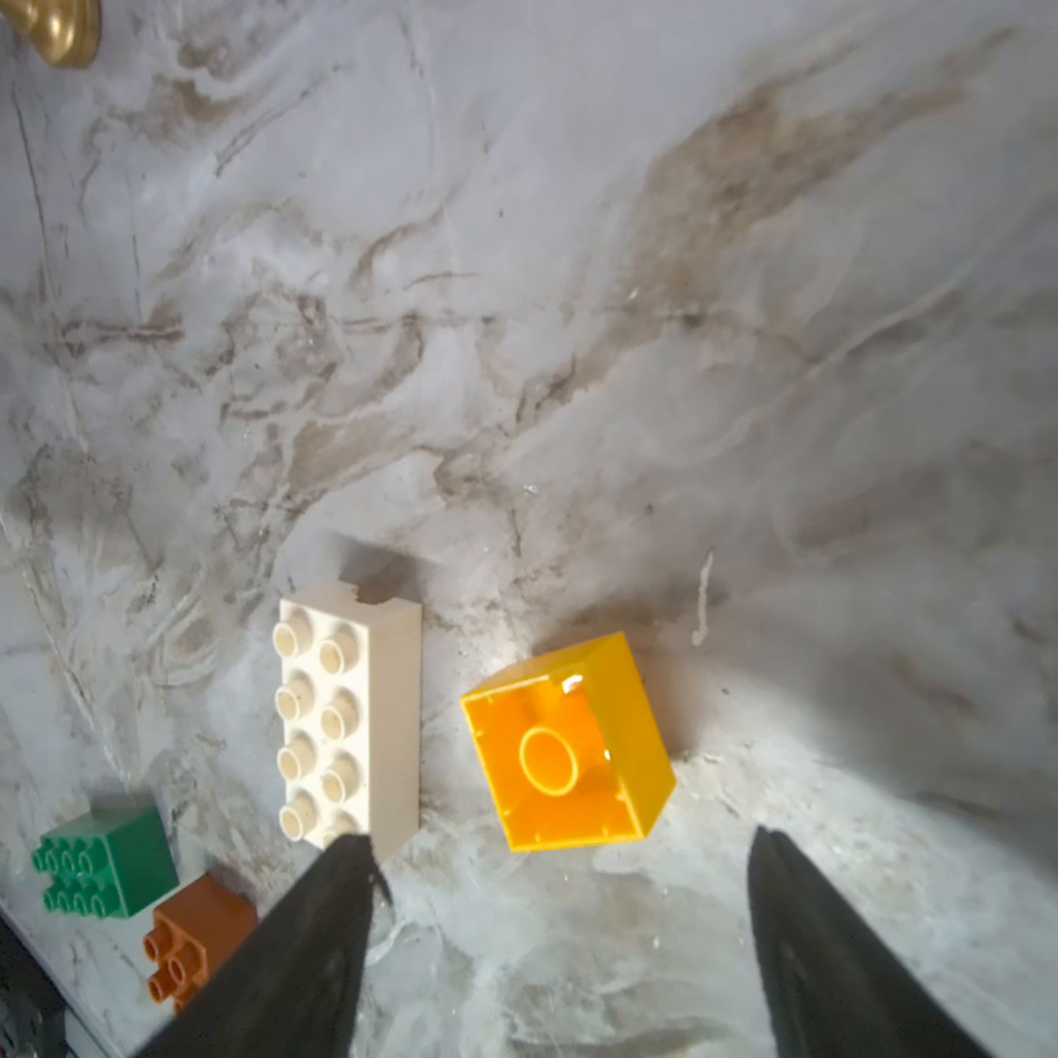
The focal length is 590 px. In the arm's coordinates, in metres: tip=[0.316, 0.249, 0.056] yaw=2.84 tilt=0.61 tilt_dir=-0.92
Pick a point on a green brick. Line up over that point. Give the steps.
Green brick: at (109, 865)
Going straight down, the gripper lands at: (613, 808)
Offset right in the image ≈ -0.211 m
Offset up in the image ≈ -0.088 m
Image right, in the arm's axes = (cos(yaw), sin(yaw)) = (cos(2.84), sin(2.84)) = (-0.955, 0.297)
Image up, in the arm's axes = (-sin(yaw), cos(yaw)) = (-0.297, -0.955)
Move = offset right × image right + offset up × image up = -0.211 × (-0.955, 0.297) + (-0.088) × (-0.297, -0.955) = (0.228, 0.021) m
Goal = tip + move = (0.316, 0.249) + (0.228, 0.021) = (0.544, 0.270) m
Distance to move = √(0.228² + 0.021²) = 0.229 m
Lined up to begin with (within 0.02 m)? 0.229 ≥ 0.02, so no
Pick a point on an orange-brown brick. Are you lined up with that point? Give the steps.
Orange-brown brick: at (203, 923)
Going straight down, the gripper lands at: (613, 808)
Offset right in the image ≈ -0.161 m
Offset up in the image ≈ -0.095 m
Image right, in the arm's axes = (cos(yaw), sin(yaw)) = (cos(2.84), sin(2.84)) = (-0.955, 0.297)
Image up, in the arm's axes = (-sin(yaw), cos(yaw)) = (-0.297, -0.955)
Move = offset right × image right + offset up × image up = -0.161 × (-0.955, 0.297) + (-0.095) × (-0.297, -0.955) = (0.182, 0.043) m
Goal = tip + move = (0.316, 0.249) + (0.182, 0.043) = (0.498, 0.292) m
Distance to move = √(0.182² + 0.043²) = 0.187 m
Lined up (within 0.02 m)? 0.187 ≥ 0.02, so no
